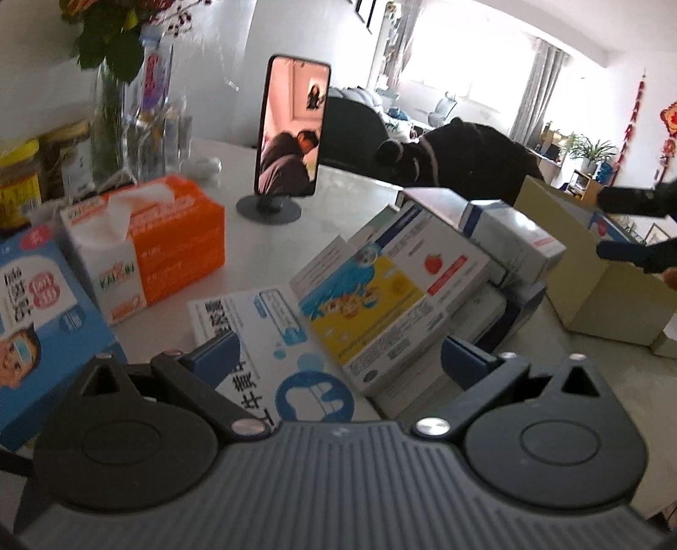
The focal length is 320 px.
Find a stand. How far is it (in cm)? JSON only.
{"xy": [271, 210], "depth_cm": 38.2}
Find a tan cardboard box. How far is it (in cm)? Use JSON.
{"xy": [598, 296], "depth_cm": 27.7}
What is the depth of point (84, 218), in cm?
17.1
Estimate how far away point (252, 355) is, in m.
0.175
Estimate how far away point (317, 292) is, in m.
0.208
